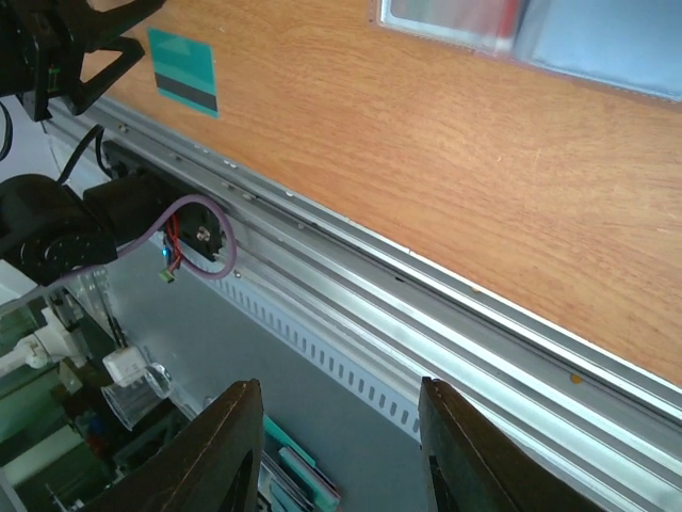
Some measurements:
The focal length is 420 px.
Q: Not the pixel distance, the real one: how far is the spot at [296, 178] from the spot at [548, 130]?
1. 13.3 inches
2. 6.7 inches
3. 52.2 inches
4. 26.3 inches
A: 2
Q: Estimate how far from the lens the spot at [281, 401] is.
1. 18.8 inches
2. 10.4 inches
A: 1
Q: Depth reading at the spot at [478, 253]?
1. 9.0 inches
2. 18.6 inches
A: 1
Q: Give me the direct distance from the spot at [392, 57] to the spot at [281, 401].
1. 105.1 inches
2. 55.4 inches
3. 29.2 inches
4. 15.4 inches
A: 4
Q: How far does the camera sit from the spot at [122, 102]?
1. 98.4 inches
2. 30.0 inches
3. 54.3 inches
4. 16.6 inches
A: 4
